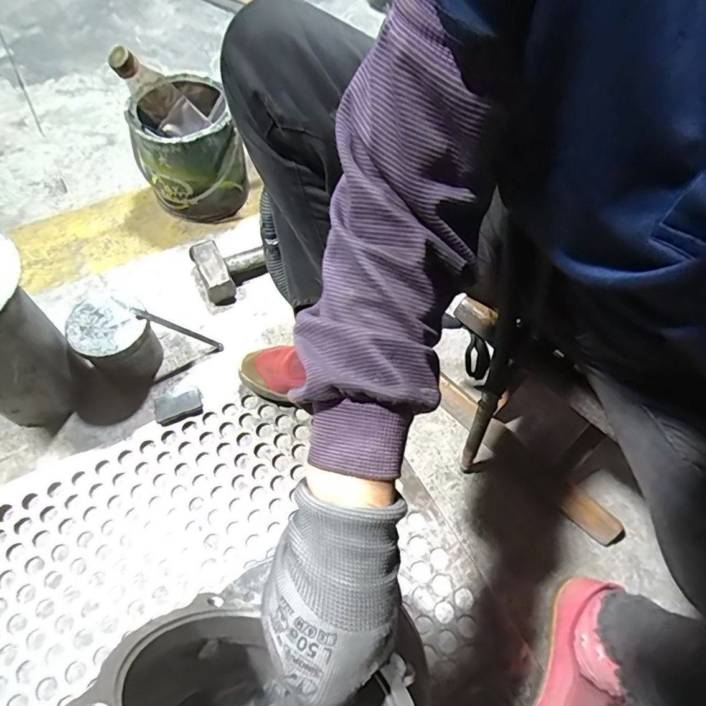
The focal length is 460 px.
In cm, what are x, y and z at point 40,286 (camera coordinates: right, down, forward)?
(-44.8, -9.5, 65.9)

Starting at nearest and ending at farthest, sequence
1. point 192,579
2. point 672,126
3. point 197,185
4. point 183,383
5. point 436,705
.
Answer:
point 672,126, point 436,705, point 192,579, point 183,383, point 197,185

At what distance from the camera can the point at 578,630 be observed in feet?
1.424

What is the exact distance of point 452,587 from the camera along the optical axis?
0.505 m

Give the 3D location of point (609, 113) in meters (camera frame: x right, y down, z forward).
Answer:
(0.103, -0.096, 0.185)

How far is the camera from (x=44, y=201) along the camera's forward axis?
29.24 inches

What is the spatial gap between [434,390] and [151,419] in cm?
46.0

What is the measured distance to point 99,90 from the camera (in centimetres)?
82.7

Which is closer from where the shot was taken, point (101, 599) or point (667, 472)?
point (667, 472)

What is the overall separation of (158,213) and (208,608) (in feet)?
2.058

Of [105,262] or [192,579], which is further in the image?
[105,262]

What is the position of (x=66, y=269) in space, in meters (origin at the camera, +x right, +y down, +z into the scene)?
(-0.430, -0.125, 0.688)

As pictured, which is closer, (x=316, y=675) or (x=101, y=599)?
(x=316, y=675)

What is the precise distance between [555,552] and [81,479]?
1.836ft

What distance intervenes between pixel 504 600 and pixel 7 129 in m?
1.034

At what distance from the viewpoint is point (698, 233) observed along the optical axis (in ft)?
0.612

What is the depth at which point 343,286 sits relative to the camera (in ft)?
0.823

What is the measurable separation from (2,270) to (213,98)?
421 millimetres

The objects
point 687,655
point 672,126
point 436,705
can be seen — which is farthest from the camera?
point 436,705

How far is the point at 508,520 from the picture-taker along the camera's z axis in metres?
0.549

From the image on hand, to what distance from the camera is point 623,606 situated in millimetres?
402

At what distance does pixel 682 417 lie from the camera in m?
0.298
